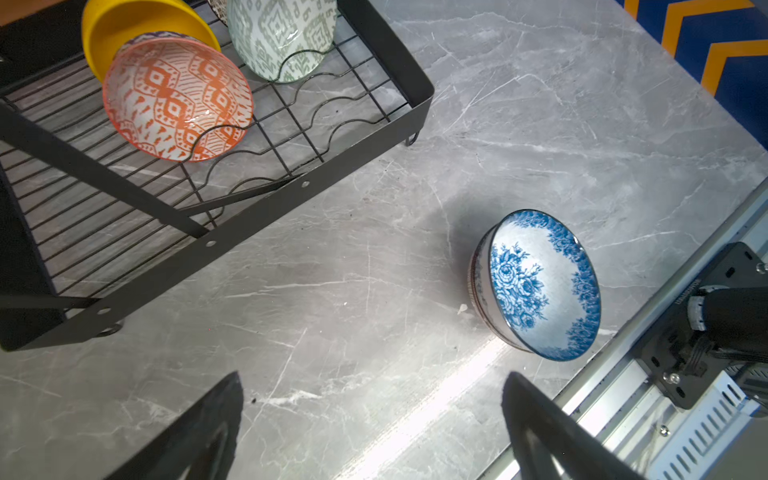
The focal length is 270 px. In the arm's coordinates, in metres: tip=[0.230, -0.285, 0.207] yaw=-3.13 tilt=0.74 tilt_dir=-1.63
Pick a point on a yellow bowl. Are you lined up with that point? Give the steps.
Yellow bowl: at (116, 21)
Where the gripper would land if it went straight down: (360, 339)
Offset right in the picture ≈ -0.209 m
Offset up in the picture ≈ 0.247 m
Picture right, in the arm's axes = (cos(yaw), sin(yaw)) = (cos(-3.13), sin(-3.13)) = (-1.000, -0.012)
Picture up, in the arm's axes = (-sin(yaw), cos(yaw)) = (0.012, -1.000)
Move = offset right * picture right + offset up * picture up = -0.209 * (-1.000, -0.012) + 0.247 * (0.012, -1.000) = (0.212, -0.244) m
New position = tip + move = (0.230, -0.285) + (0.212, -0.244) = (0.442, -0.529) m
Distance to move = sqrt(0.212^2 + (-0.244)^2) = 0.323 m
Lined up (within 0.02 m)? 0.323 >= 0.02, so no
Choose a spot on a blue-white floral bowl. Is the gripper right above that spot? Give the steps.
Blue-white floral bowl: at (534, 292)
Where the gripper would land if it went straight down: (360, 339)
Offset right in the picture ≈ 0.176 m
Offset up in the picture ≈ 0.044 m
Picture right, in the arm's axes = (cos(yaw), sin(yaw)) = (cos(-3.13), sin(-3.13)) = (-1.000, -0.012)
Picture up, in the arm's axes = (-sin(yaw), cos(yaw)) = (0.012, -1.000)
Move = offset right * picture right + offset up * picture up = 0.176 * (-1.000, -0.012) + 0.044 * (0.012, -1.000) = (-0.175, -0.046) m
New position = tip + move = (0.230, -0.285) + (-0.175, -0.046) = (0.055, -0.331) m
Distance to move = sqrt((-0.175)^2 + (-0.046)^2) = 0.181 m
Lined up (within 0.02 m)? 0.181 >= 0.02, so no
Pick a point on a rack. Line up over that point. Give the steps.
Rack: at (121, 221)
Where the gripper would land if it went straight down: (360, 339)
Offset right in the picture ≈ -0.258 m
Offset up in the picture ≈ 0.116 m
Picture right, in the arm's axes = (cos(yaw), sin(yaw)) = (cos(-3.13), sin(-3.13)) = (-1.000, -0.012)
Picture up, in the arm's axes = (-sin(yaw), cos(yaw)) = (0.012, -1.000)
Move = offset right * picture right + offset up * picture up = -0.258 * (-1.000, -0.012) + 0.116 * (0.012, -1.000) = (0.259, -0.113) m
New position = tip + move = (0.230, -0.285) + (0.259, -0.113) = (0.489, -0.398) m
Distance to move = sqrt(0.259^2 + (-0.113)^2) = 0.283 m
Already lined up (within 0.02 m)? 0.283 >= 0.02, so no
